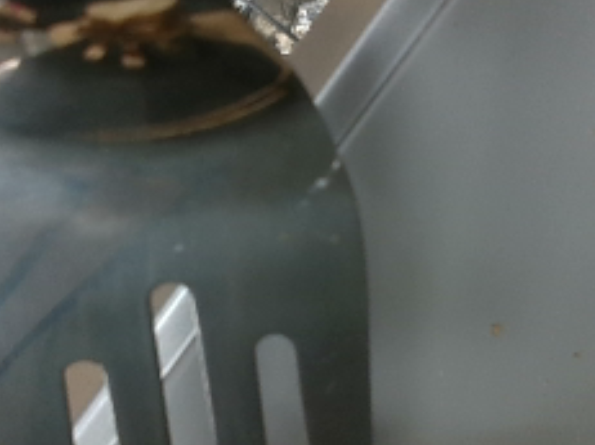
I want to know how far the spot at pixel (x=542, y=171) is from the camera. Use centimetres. around 15.7 cm
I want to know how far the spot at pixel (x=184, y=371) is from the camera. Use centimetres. around 15.6 cm
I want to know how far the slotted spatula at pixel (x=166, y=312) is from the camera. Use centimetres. around 15.2 cm
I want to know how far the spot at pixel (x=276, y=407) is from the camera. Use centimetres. around 16.0 cm
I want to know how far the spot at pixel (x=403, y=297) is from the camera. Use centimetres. around 16.0 cm
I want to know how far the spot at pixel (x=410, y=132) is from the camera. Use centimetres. around 15.2 cm
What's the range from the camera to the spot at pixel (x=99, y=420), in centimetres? around 15.5 cm
